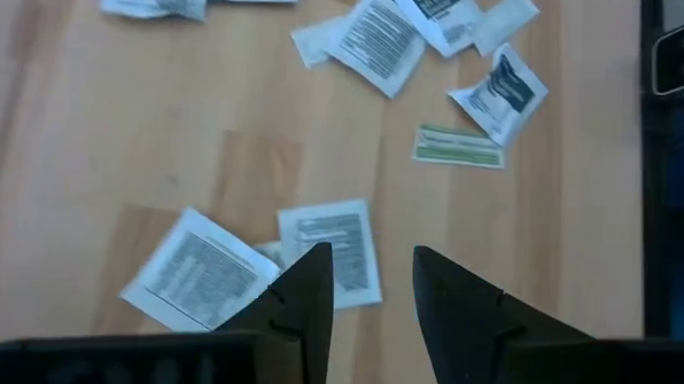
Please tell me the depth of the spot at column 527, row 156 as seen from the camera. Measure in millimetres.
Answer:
235 millimetres
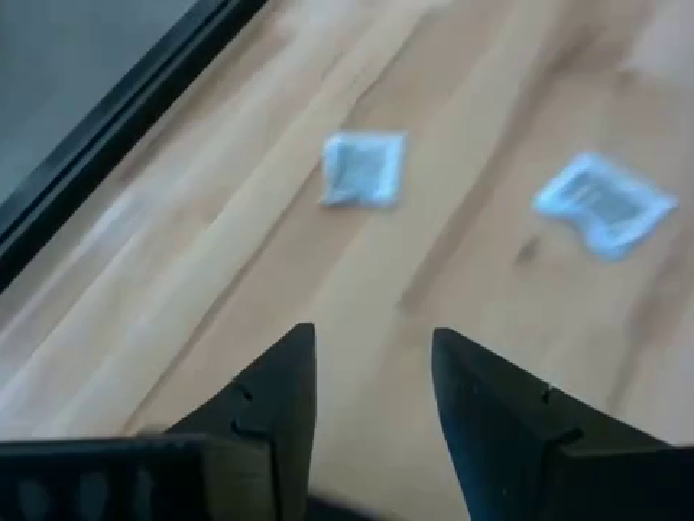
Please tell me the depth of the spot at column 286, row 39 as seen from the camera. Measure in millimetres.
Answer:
366 millimetres
